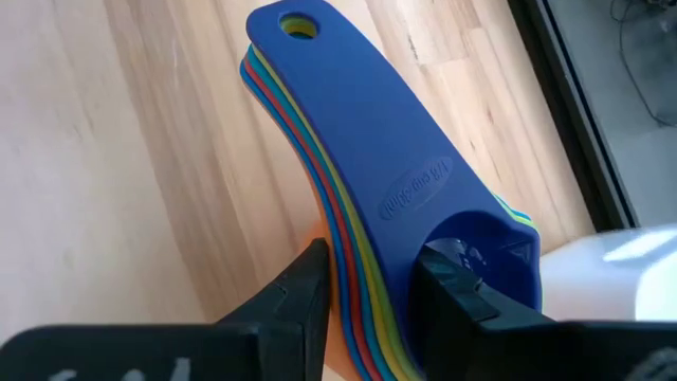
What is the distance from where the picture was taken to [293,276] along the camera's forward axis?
7.7 cm

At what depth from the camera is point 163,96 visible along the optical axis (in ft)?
0.517

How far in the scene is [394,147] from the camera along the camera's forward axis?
9.1 cm

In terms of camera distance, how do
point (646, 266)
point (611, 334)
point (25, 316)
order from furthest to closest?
1. point (646, 266)
2. point (25, 316)
3. point (611, 334)

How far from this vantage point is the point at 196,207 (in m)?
0.155

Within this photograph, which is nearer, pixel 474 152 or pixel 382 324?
pixel 382 324

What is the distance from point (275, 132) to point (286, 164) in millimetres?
17

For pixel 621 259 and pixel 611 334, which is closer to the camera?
pixel 611 334

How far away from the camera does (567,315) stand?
0.163m

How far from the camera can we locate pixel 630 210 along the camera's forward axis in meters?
0.270

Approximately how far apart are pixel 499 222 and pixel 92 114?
16.4 centimetres

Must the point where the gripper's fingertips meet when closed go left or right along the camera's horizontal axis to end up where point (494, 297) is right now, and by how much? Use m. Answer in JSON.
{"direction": "right", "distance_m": 0.022}

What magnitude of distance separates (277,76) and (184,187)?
8.7cm

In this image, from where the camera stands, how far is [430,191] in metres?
0.092

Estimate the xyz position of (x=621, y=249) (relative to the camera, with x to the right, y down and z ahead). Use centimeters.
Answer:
(15.5, 3.0, 18.2)

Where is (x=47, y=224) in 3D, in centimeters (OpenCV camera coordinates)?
(-11.2, 1.3, 13.2)

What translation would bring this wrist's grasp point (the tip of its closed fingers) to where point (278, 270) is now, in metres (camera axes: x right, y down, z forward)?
(-0.037, 0.019, 0.055)

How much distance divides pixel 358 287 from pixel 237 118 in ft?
0.377

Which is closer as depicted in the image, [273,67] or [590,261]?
[273,67]

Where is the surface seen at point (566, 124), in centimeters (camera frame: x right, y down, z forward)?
(18.0, -5.3, 26.3)

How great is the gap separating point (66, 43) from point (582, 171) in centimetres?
33.3

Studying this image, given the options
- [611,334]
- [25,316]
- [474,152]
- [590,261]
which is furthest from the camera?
[474,152]

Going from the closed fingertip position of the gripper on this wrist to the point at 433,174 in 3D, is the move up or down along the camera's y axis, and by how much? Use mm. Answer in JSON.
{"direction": "up", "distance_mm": 24}

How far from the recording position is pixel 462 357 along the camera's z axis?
0.216 ft

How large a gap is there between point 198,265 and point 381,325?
0.314 feet

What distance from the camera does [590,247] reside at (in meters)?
0.205

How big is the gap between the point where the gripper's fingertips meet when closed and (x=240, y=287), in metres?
0.075
